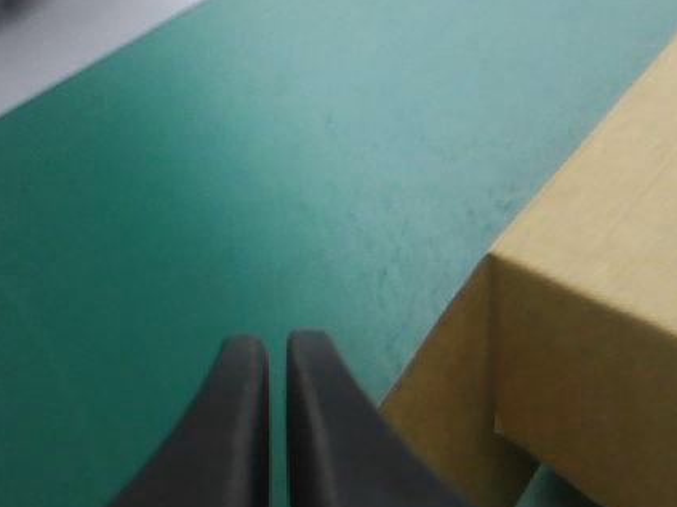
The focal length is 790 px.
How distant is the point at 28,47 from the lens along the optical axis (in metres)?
1.871

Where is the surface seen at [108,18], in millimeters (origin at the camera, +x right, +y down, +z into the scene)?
(-556, -569, 1841)

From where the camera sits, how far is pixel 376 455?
8.5cm

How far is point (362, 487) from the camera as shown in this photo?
0.079 meters

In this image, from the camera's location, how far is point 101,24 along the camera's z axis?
1836 mm

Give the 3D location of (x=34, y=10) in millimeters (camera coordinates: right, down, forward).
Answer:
(-774, -620, 1926)

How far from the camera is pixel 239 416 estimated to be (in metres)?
0.092

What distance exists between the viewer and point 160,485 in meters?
0.079

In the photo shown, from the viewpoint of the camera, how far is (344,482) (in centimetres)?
8.0

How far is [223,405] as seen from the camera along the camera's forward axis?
95 millimetres

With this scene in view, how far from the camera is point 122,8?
1.844 m
